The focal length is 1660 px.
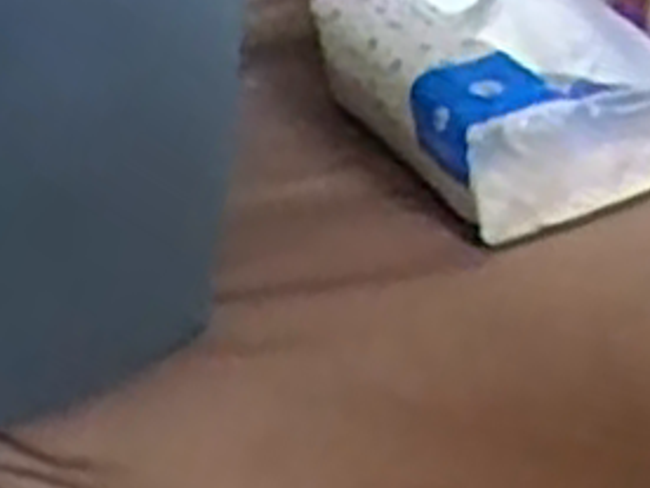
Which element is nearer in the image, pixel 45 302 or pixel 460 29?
pixel 45 302

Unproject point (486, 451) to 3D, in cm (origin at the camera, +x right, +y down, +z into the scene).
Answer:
(5.4, 6.9, 55.0)

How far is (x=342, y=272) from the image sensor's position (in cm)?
57.0

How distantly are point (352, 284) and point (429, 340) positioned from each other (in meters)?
0.035

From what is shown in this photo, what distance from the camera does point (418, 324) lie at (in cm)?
54.6

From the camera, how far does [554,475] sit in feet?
1.819

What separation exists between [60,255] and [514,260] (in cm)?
15.2

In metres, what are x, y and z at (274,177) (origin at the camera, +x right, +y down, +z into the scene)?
(-0.019, -0.025, 0.629)

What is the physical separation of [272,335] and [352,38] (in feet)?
0.413

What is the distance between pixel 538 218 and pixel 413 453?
0.091 m

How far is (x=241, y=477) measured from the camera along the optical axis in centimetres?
54.3

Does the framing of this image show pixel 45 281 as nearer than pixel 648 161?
Yes

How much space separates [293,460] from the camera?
1.792ft

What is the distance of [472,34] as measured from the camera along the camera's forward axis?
60.2 cm

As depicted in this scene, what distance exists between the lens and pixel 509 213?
56.3 cm

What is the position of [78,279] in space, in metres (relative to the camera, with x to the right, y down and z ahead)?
(-0.076, 0.011, 0.519)

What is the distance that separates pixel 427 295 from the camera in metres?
0.547

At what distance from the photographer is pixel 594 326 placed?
0.556 m

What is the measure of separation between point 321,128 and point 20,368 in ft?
0.582
